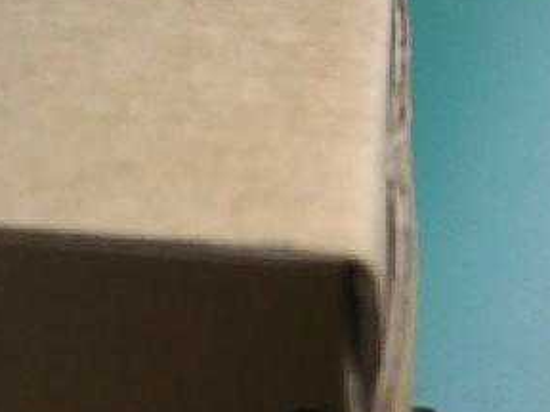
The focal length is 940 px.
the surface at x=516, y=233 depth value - 0.30 meters
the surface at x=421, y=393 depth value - 0.27 meters
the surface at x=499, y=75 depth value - 0.34 meters
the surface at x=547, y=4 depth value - 0.37 meters
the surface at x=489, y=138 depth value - 0.33 meters
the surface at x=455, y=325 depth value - 0.28 meters
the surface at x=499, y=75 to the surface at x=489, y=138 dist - 0.03 meters
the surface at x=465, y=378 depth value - 0.27 meters
